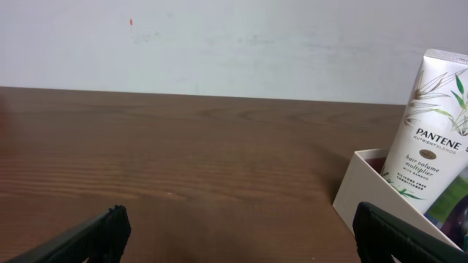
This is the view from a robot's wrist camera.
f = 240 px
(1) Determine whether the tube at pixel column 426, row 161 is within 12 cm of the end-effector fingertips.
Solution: No
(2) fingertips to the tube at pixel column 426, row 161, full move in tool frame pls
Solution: Right: 17.8 cm / down: 4.8 cm / forward: 11.3 cm
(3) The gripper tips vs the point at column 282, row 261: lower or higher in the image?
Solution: Higher
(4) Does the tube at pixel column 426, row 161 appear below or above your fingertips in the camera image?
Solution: Above
